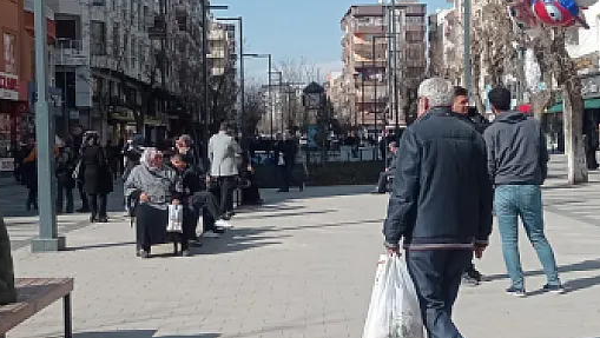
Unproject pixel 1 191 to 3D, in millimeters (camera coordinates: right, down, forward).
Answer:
(-8963, 675, 33206)

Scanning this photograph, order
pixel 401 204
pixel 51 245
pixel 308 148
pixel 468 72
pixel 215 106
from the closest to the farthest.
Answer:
pixel 401 204
pixel 51 245
pixel 468 72
pixel 308 148
pixel 215 106

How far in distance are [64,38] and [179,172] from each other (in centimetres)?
4690

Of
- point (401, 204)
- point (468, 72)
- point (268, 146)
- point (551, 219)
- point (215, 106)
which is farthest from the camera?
point (215, 106)

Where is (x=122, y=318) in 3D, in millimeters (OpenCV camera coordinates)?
(-1503, 1268, 9297)

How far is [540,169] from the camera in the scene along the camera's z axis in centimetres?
986

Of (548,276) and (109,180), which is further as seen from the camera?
(109,180)

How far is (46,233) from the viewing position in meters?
14.8

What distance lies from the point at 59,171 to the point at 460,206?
55.2ft

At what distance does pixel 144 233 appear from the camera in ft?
44.8

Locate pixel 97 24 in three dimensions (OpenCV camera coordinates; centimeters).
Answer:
(-1106, -792, 6005)

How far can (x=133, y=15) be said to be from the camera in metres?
70.1

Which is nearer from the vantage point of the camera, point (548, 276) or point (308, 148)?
point (548, 276)

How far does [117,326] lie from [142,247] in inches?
191

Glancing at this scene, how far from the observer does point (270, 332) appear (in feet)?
27.7

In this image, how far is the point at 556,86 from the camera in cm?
2551

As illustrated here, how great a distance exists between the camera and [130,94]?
230ft

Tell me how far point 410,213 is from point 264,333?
252cm

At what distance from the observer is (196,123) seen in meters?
66.1

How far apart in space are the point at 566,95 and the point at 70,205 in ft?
38.4

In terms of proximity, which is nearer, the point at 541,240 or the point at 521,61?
the point at 541,240

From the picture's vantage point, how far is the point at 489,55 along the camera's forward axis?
152 feet

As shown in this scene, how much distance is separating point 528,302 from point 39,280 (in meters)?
4.24
